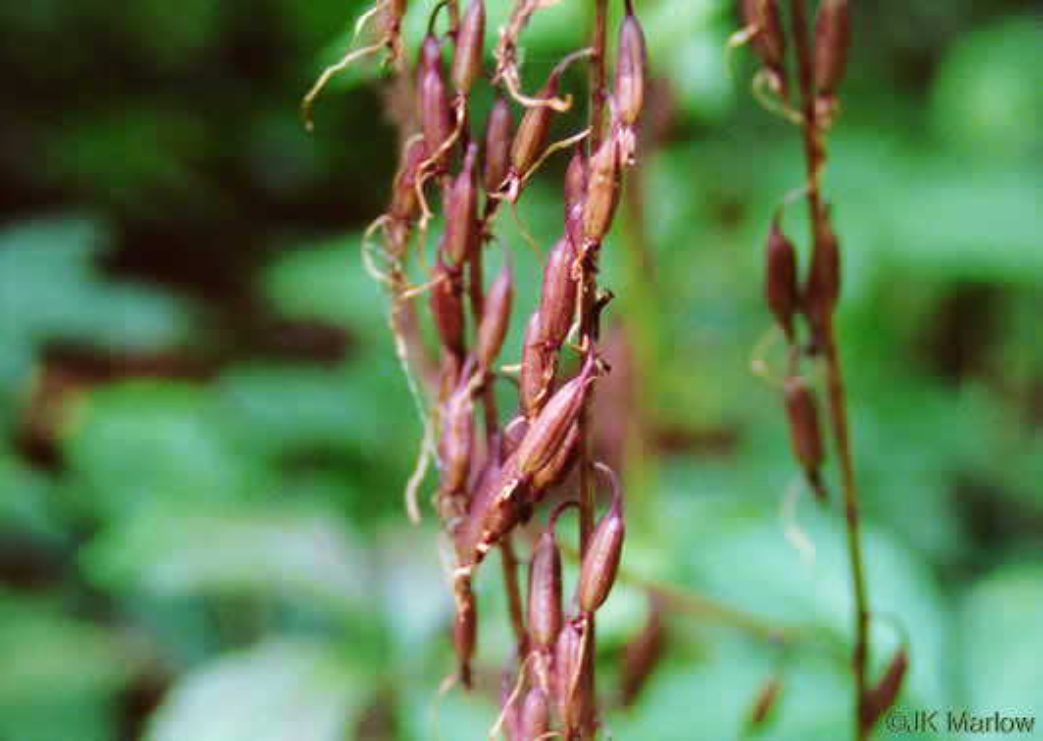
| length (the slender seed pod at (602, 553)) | 1.4 centimeters. |
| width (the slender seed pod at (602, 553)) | 0.4 centimeters. |
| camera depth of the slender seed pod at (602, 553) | 16.5 centimeters. |
